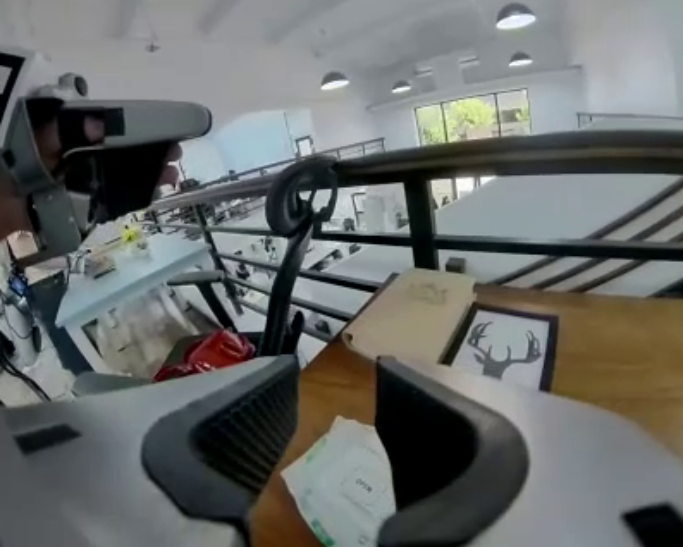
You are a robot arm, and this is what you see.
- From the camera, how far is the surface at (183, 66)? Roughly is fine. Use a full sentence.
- The surface at (183, 66) has a depth from the camera of 3.2 metres.
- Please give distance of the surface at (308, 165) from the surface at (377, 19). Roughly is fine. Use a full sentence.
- The surface at (377, 19) lies at a distance from the surface at (308, 165) of about 5.2 metres.
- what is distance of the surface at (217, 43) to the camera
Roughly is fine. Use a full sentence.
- The camera sees the surface at (217, 43) at a depth of 3.3 metres.
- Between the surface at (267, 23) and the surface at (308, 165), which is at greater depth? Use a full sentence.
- Of the two, the surface at (267, 23) and the surface at (308, 165), the farther is the surface at (267, 23).
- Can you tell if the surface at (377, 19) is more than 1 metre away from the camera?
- yes
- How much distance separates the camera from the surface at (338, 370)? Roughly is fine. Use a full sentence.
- Measured from the camera, the surface at (338, 370) is 0.4 metres away.
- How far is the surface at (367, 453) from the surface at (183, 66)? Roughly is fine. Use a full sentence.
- The distance separating the surface at (367, 453) and the surface at (183, 66) is roughly 5.5 metres.
